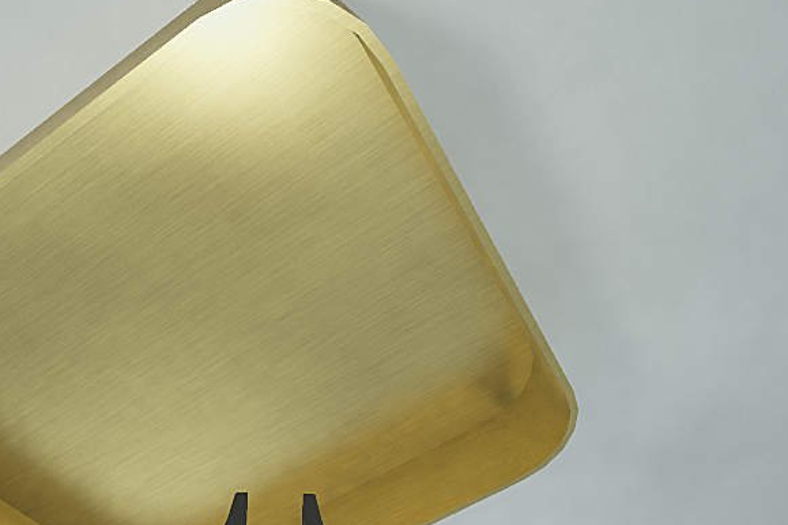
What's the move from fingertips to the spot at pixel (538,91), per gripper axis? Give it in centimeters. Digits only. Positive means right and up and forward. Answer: (+6.5, +6.3, +7.3)
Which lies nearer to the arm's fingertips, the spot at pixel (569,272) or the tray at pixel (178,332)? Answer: tray at pixel (178,332)
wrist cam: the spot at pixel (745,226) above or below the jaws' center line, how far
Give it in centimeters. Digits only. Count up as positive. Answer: +2.3
